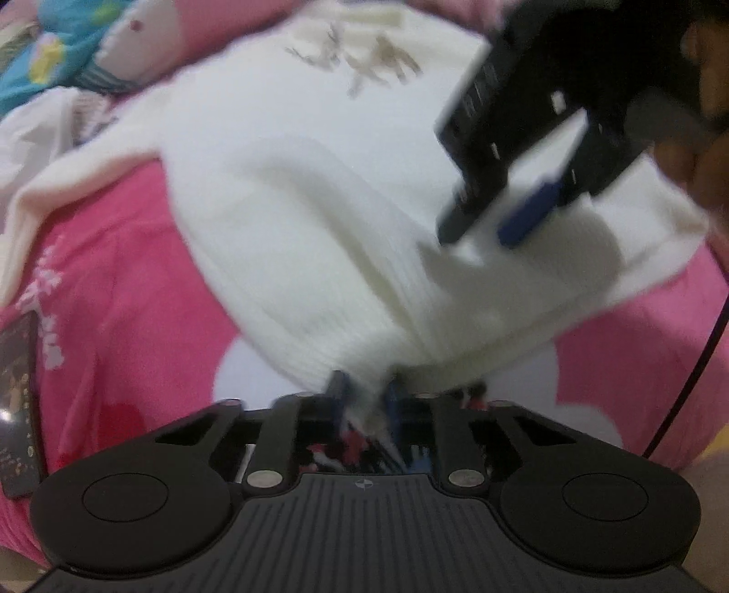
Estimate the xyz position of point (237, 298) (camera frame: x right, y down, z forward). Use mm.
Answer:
(-75, -1, 189)

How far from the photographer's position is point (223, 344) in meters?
0.190

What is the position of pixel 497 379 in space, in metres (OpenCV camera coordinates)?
(0.071, 0.043, 0.172)

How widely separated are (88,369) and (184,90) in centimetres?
32.3

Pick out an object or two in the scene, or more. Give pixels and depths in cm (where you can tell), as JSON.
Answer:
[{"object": "pink bedspread", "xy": [119, 310], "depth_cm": 19.7}, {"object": "black cable", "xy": [690, 385]}, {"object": "white knit sweater", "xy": [291, 219]}]

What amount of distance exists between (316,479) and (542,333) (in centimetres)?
15.6

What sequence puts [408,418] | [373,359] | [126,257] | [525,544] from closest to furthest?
[525,544] < [408,418] < [373,359] < [126,257]

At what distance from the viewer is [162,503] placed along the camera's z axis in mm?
50

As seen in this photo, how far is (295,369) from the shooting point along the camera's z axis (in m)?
0.160

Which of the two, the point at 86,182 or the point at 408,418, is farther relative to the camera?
the point at 86,182

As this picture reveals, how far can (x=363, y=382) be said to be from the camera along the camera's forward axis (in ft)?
0.489

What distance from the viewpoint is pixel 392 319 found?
0.527 ft

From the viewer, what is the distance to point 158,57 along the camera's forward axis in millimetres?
349

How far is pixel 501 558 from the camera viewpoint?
1.62 inches

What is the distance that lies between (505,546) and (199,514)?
56 millimetres

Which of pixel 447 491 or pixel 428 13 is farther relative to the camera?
pixel 428 13

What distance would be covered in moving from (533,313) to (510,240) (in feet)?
0.140

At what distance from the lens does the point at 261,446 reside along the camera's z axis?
7.6 cm
